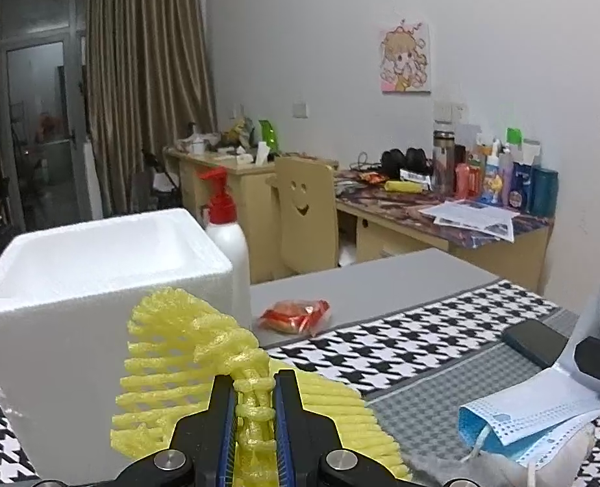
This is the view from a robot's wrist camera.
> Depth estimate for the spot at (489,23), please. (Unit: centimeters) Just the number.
113.4
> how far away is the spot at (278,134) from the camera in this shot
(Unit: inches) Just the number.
104.3
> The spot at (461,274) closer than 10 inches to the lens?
no
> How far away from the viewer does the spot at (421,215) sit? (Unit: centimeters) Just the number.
101.3
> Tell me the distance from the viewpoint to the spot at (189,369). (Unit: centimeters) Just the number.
11.6
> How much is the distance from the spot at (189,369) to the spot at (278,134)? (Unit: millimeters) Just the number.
2652
